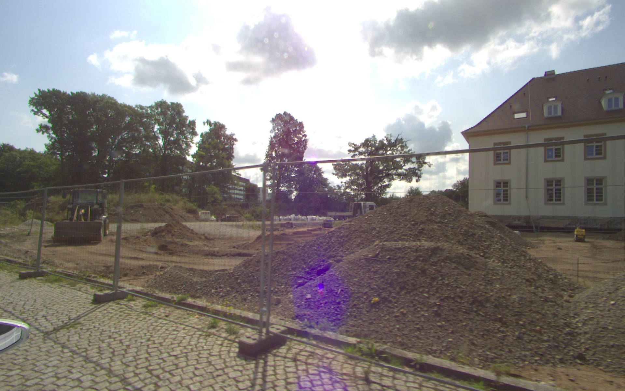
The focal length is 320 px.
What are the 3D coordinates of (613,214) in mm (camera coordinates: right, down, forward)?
(26299, 1059, 27972)

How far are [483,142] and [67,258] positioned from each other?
35.6 meters

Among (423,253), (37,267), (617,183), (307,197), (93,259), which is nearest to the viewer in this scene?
(423,253)

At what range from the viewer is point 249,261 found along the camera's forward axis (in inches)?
463

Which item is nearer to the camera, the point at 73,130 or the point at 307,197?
the point at 307,197

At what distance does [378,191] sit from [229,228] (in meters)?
45.7

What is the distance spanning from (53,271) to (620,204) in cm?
3846

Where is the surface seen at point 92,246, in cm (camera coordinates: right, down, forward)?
(-937, 183, 1357)

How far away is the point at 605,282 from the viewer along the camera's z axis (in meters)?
9.02

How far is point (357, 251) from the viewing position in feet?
21.3

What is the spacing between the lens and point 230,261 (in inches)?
454

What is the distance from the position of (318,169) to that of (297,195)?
6.65 meters

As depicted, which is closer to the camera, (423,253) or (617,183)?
(423,253)

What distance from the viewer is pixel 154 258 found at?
11595mm

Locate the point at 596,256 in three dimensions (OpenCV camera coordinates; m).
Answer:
(12.96, 2.40, 14.59)

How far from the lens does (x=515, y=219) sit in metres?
32.1

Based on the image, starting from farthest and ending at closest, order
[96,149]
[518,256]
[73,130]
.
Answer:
[73,130]
[96,149]
[518,256]

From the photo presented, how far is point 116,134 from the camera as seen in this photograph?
247 feet

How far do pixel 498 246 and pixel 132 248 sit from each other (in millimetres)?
13553

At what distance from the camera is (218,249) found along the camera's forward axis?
14944 mm

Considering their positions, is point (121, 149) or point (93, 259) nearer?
point (93, 259)

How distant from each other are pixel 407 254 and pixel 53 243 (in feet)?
51.7

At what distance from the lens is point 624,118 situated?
89.8ft
